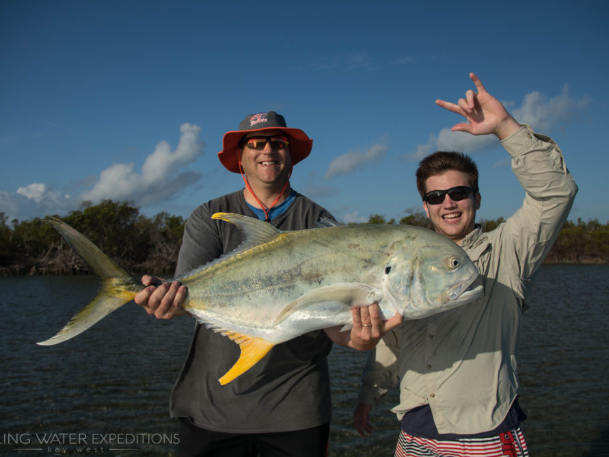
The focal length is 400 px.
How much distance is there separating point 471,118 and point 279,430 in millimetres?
2531

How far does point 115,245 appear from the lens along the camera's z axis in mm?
57633

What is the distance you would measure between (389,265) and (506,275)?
2.78 ft

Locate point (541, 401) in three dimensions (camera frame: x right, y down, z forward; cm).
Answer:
(552, 402, 927)

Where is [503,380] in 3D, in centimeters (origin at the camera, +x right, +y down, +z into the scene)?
(128, 98, 256)

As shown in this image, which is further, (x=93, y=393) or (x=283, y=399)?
(x=93, y=393)

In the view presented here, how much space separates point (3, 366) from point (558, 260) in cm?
6504

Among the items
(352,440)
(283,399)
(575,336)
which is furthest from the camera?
(575,336)

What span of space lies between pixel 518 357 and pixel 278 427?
490 inches

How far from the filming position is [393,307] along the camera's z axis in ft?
8.25

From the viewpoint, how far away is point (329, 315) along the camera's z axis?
8.41 feet

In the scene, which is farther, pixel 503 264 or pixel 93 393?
pixel 93 393

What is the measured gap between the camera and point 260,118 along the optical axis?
11.0 ft

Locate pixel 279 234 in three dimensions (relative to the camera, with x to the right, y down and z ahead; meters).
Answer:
(-0.17, 0.05, 2.82)

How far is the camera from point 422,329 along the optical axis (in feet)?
9.62

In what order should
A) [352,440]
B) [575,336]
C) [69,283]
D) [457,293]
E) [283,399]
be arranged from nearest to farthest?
[457,293] → [283,399] → [352,440] → [575,336] → [69,283]

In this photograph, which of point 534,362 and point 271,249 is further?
point 534,362

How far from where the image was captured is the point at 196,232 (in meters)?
3.23

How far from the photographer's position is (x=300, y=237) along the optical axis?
2.76 m

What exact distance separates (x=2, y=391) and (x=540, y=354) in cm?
1558

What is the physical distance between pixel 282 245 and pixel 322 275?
1.19 feet

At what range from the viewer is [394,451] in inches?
279

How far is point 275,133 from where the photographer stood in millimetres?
3335
